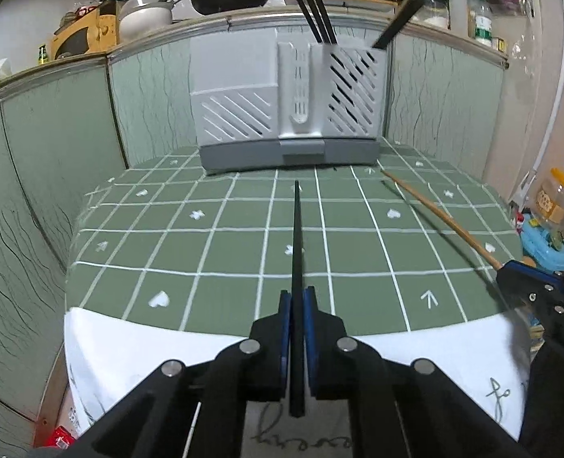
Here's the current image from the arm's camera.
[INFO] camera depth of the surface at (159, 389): 5.4 cm.
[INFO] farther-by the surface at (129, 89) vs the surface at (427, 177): 31.8 cm.
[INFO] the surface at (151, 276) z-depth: 17.7 cm.
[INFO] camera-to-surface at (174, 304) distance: 15.8 cm.
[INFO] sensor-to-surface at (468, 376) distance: 9.8 cm.
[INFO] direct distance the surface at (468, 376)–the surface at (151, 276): 23.6 cm.
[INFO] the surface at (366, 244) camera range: 19.6 cm.
